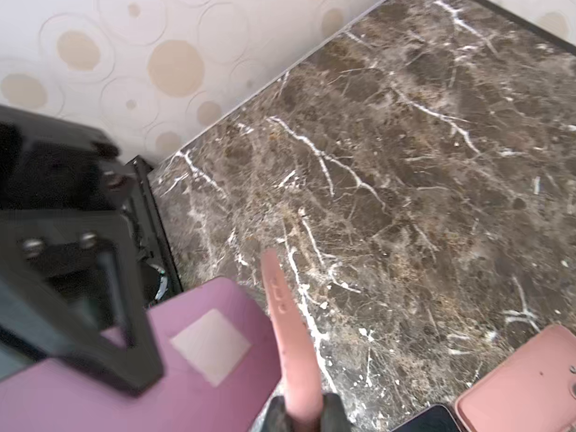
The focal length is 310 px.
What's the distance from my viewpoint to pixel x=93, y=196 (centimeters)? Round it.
15 cm.
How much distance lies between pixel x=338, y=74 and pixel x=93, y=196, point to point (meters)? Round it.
0.57 m.
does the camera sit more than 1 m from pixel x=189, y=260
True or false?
False.
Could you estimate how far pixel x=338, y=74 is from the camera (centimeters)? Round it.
62 cm.
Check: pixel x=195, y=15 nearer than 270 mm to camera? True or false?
False.
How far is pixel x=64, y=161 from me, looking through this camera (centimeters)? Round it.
13 cm.
